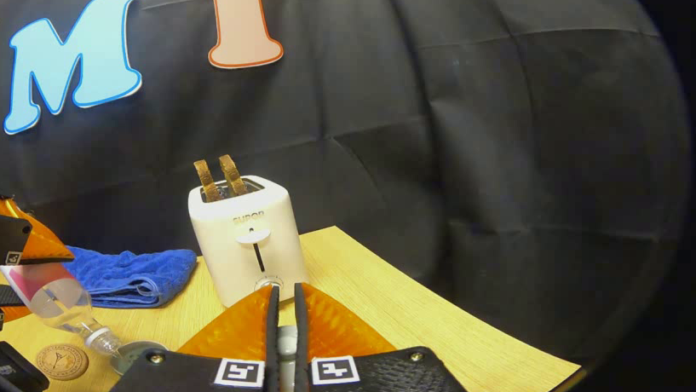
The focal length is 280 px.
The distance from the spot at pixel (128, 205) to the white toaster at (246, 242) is thirty centimetres.
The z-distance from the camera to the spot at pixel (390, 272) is thirty-eight centimetres.
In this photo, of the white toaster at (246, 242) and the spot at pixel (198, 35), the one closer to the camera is the white toaster at (246, 242).
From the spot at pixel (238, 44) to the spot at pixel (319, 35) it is eighteen centimetres.
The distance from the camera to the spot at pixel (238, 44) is forty-three centimetres.
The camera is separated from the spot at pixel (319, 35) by fifty-one centimetres.
